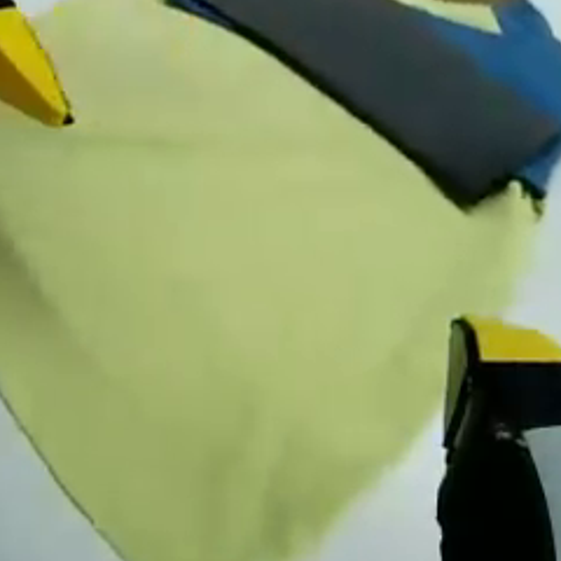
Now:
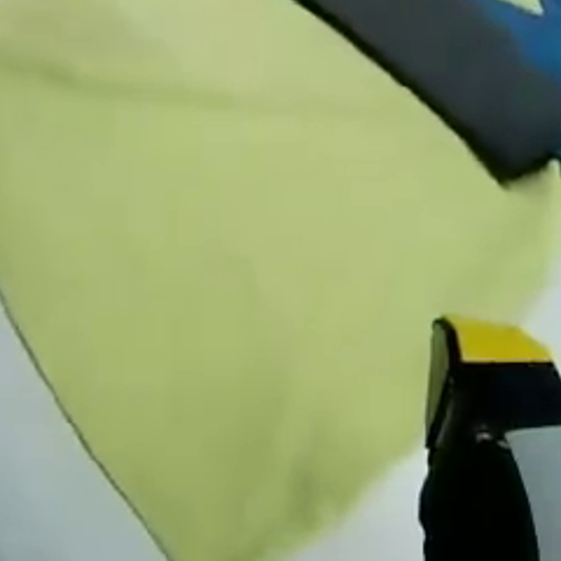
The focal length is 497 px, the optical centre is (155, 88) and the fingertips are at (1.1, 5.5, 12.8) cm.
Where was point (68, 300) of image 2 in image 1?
[37, 343]
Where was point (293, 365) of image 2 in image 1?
[259, 397]
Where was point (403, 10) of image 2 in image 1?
[358, 42]
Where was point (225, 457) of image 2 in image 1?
[197, 488]
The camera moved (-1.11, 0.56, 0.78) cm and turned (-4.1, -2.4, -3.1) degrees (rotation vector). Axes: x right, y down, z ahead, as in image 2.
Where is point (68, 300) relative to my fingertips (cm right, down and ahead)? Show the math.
Match in image 1: (37, 343)
Lens distortion: too large to triangulate
Depth ≈ 18.0 cm
Right of the camera ≈ -3.4 cm
Down from the camera ≈ 8.3 cm
From the fingertips = (right, down, depth) - fingertips = (-3.4, 8.3, 18.0) - (1.1, 5.5, 12.8) = (-4.5, 2.8, 5.2) cm
Would closing now pinch that exact spot? no
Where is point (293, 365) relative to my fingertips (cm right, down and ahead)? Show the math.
Match in image 1: (259, 397)
Lens distortion: too large to triangulate
Depth ≈ 15.2 cm
Right of the camera ≈ 4.9 cm
Down from the camera ≈ 9.8 cm
From the fingertips = (right, down, depth) - fingertips = (4.9, 9.8, 15.2) - (1.1, 5.5, 12.8) = (3.8, 4.3, 2.4) cm
Would closing now pinch that exact spot? no
